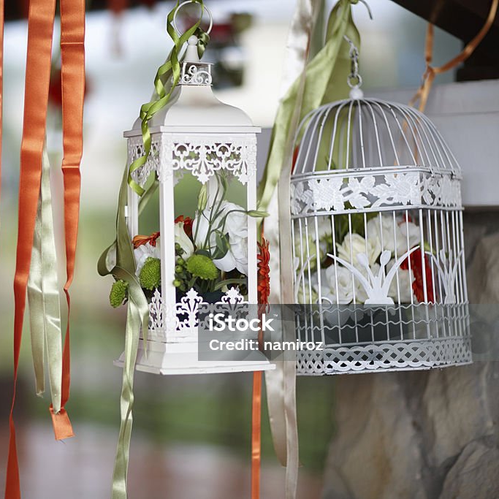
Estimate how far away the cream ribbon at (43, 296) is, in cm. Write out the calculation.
Edge pixels: (45, 149), (45, 390)
Physical size ≈ 22.3 cm
Apparent size = 390 - 149 = 241 px
Focal length ≈ 2660 px
Depth = focal length × physical size / apparent size = 2660 × 22.3 / 241 = 246.1 cm
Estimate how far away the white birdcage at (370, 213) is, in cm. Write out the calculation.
Edge pixels: (355, 50), (374, 371)
Physical size ≈ 30.1 cm
Apparent size = √((374 - 355)² + (371 - 50)²) = 322 px
Depth = focal length × physical size / apparent size = 2660 × 30.1 / 322 = 248.7 cm
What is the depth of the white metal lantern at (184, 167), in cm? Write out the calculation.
Edge pixels: (190, 42), (207, 373)
Physical size ≈ 30.0 cm
Apparent size = √((207 - 190)² + (373 - 42)²) = 331 px
Depth = focal length × physical size / apparent size = 2660 × 30.0 / 331 = 241.1 cm
